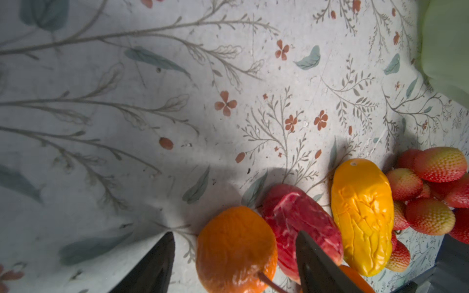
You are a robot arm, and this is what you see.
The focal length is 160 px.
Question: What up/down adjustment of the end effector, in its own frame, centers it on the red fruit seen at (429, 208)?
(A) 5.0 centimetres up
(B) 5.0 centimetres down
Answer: (B) 5.0 centimetres down

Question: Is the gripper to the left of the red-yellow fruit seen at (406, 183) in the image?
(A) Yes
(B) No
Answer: (A) Yes

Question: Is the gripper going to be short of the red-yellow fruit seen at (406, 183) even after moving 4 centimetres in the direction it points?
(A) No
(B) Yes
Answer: (B) Yes

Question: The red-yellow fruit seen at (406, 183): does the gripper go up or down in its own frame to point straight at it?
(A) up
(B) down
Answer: (B) down

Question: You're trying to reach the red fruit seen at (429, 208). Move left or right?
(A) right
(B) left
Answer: (A) right

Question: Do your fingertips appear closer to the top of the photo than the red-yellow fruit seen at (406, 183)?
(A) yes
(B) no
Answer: (B) no

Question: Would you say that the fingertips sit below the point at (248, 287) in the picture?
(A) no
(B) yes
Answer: (A) no

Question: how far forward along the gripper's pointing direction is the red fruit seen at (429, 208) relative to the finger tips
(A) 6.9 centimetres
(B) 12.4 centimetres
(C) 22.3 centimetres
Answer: (A) 6.9 centimetres

